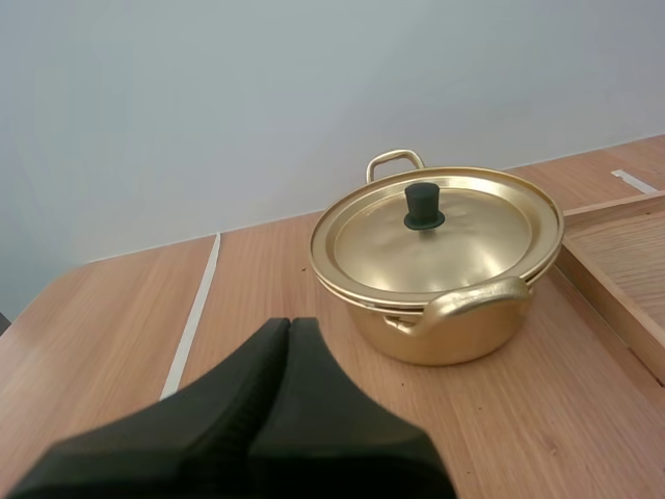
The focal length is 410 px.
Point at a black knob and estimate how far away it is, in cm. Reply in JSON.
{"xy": [423, 215], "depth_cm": 27.2}
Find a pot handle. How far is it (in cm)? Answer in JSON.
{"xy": [509, 291], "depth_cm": 19.0}
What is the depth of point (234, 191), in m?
0.485
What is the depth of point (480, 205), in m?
0.295
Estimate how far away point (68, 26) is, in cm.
37.8
